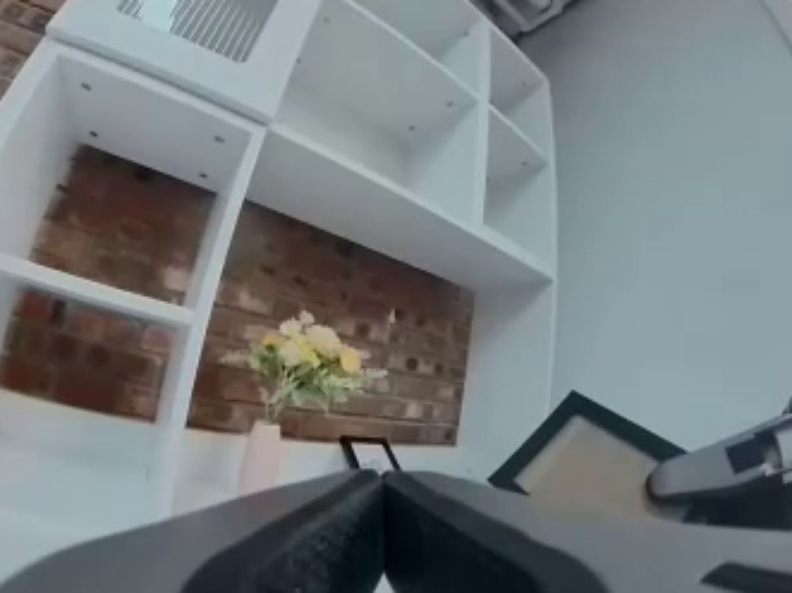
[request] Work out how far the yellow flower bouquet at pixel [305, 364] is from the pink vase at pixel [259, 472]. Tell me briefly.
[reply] They're about 17.4 centimeters apart.
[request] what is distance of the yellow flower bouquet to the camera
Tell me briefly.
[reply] Looks like 53.4 centimeters.
